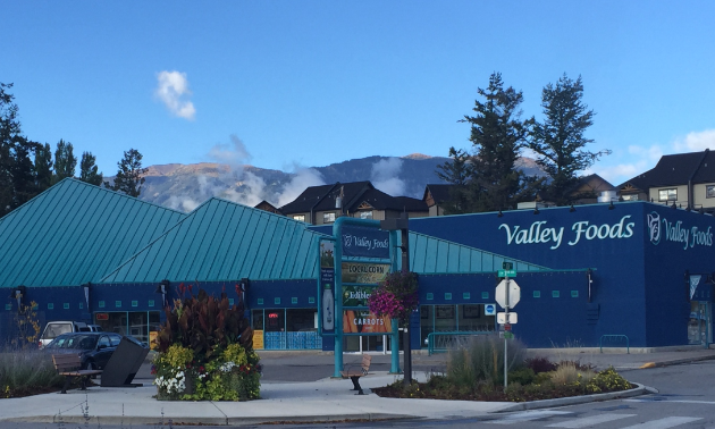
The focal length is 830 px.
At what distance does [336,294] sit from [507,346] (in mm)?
6339

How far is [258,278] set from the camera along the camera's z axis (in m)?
39.3

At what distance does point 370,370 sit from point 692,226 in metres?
20.5

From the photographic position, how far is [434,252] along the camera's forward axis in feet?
128

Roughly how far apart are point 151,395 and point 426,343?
20.5 meters

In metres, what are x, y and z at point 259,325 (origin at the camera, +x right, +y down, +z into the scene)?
(-4.72, 5.32, 39.75)

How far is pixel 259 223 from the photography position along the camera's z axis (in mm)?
42344

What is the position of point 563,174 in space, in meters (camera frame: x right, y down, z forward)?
(19.77, -3.87, 79.44)

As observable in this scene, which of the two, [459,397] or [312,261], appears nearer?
[459,397]

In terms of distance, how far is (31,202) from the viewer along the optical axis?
47.9 m

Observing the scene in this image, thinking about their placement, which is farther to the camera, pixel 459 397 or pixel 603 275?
pixel 603 275

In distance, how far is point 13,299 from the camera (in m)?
42.4

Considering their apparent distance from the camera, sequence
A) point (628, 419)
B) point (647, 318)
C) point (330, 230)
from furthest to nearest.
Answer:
point (330, 230)
point (647, 318)
point (628, 419)

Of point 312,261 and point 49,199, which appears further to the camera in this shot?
point 49,199

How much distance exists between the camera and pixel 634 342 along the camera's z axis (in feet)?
114

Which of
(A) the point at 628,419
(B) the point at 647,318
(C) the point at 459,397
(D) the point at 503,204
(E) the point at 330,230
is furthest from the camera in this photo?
(D) the point at 503,204

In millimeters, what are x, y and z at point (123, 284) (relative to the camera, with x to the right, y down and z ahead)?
(-11620, 3461, 41031)

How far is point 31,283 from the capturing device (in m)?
42.5

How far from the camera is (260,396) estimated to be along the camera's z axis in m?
18.8

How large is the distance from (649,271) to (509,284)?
19286 mm

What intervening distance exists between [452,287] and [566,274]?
5114 mm

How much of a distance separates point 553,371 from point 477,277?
16931mm

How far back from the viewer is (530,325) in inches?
1425
